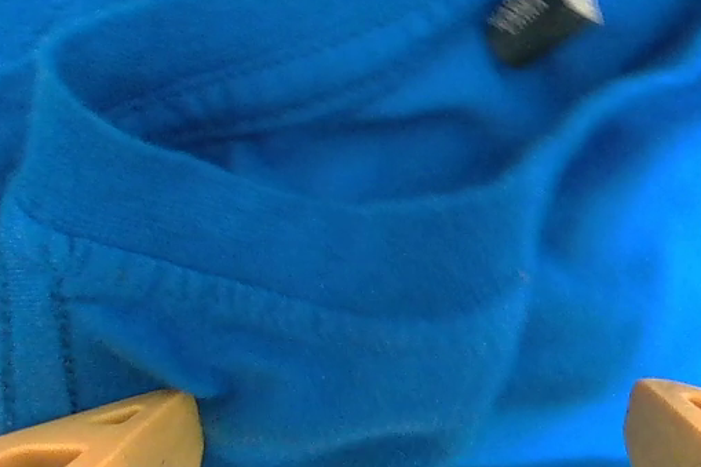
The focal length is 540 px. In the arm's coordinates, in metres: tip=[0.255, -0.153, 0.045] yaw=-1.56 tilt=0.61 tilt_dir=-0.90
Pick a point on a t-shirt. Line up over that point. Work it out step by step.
T-shirt: pixel (434, 394)
Going straight down, the gripper lands at: (408, 408)
Error right in the image ≈ 0.004 m
Error up in the image ≈ 0.003 m
Image right, in the arm's axes = (cos(yaw), sin(yaw)) = (cos(-1.56), sin(-1.56)) = (0.011, -1.000)
Image up, in the arm's axes = (-sin(yaw), cos(yaw)) = (1.000, 0.011)
Move = error right × image right + error up × image up = 0.004 × (0.011, -1.000) + 0.003 × (1.000, 0.011) = (0.003, -0.004) m
New position = tip + move = (0.255, -0.153) + (0.003, -0.004) = (0.258, -0.157) m
Distance to move = √(0.003² + (-0.004)²) = 0.005 m
Lined up to begin with (within 0.02 m)? 0.005 < 0.02, so yes
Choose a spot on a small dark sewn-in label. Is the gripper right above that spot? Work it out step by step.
Small dark sewn-in label: pixel (517, 22)
Going straight down, the gripper lands at: (408, 408)
Error right in the image ≈ 0.029 m
Error up in the image ≈ 0.071 m
Image right, in the arm's axes = (cos(yaw), sin(yaw)) = (cos(-1.56), sin(-1.56)) = (0.011, -1.000)
Image up, in the arm's axes = (-sin(yaw), cos(yaw)) = (1.000, 0.011)
Move = error right × image right + error up × image up = 0.029 × (0.011, -1.000) + 0.071 × (1.000, 0.011) = (0.071, -0.028) m
New position = tip + move = (0.255, -0.153) + (0.071, -0.028) = (0.326, -0.181) m
Distance to move = √(0.071² + (-0.028)²) = 0.076 m
Lined up (within 0.02 m)? 0.076 ≥ 0.02, so no
